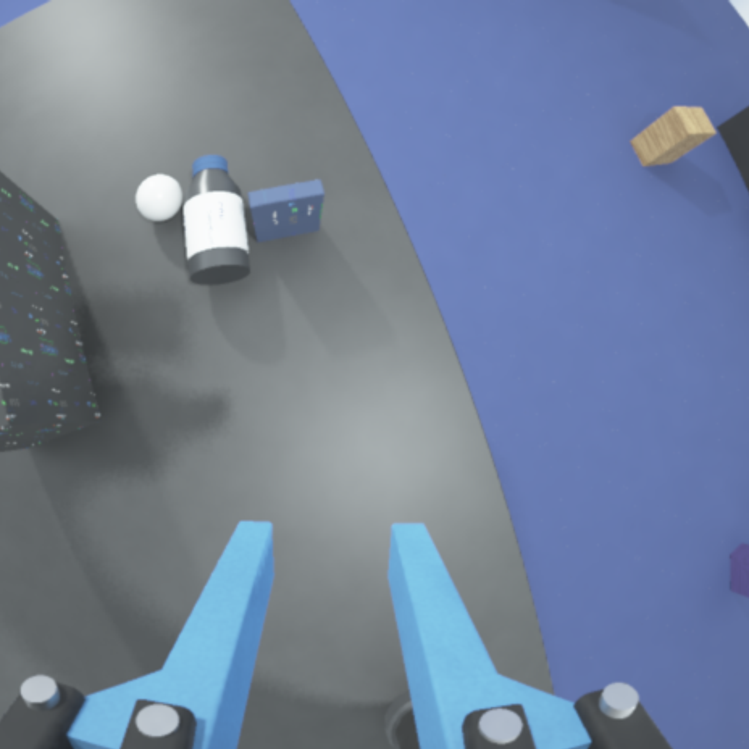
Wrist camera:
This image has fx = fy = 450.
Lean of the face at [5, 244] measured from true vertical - 0°
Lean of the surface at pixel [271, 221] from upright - 0°
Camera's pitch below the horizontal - 79°
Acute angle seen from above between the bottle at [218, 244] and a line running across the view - 80°
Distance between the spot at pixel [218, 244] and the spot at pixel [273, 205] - 5 cm
